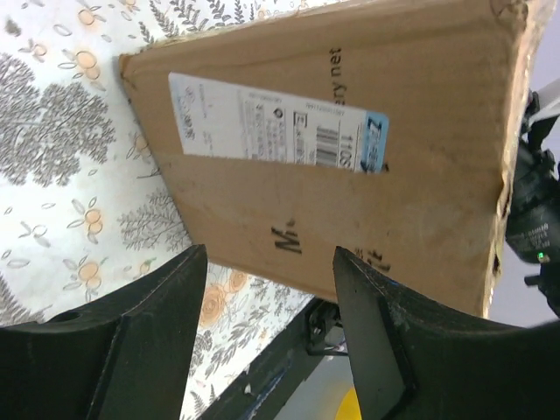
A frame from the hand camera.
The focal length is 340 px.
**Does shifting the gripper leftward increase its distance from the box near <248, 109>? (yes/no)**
No

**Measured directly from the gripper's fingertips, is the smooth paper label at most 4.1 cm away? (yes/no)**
No

